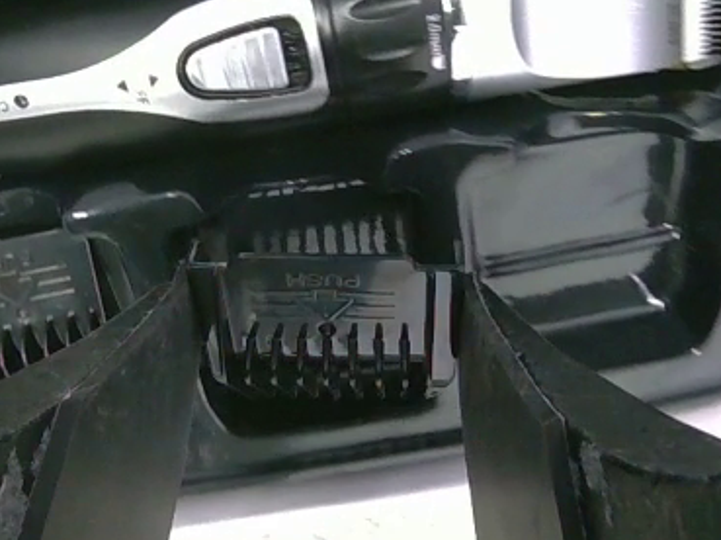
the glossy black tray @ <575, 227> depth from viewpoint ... 0.160 m
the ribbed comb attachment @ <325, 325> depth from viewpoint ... 0.148 m
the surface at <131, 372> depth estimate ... 0.105 m
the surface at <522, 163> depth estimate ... 0.151 m
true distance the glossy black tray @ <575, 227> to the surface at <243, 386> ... 0.076 m
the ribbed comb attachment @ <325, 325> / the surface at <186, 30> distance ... 0.060 m
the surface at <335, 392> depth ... 0.161 m
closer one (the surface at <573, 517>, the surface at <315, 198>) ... the surface at <573, 517>
